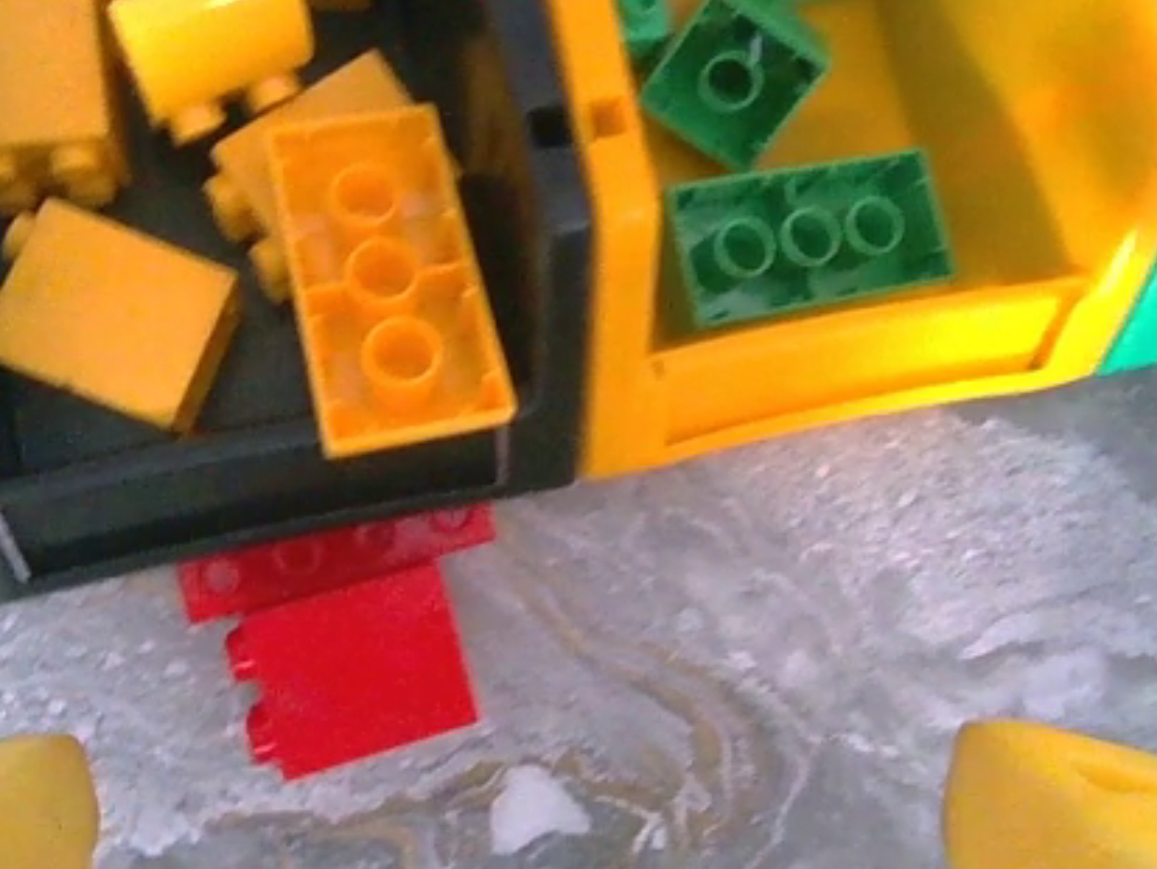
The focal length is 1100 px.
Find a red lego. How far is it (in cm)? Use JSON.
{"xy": [357, 668], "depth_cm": 20.7}
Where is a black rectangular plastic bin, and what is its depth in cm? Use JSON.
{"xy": [21, 489], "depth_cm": 18.8}
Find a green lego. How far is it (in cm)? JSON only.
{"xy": [768, 242], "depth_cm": 24.0}
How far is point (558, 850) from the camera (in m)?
0.24
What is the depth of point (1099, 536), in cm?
27.2
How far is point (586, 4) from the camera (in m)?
0.18
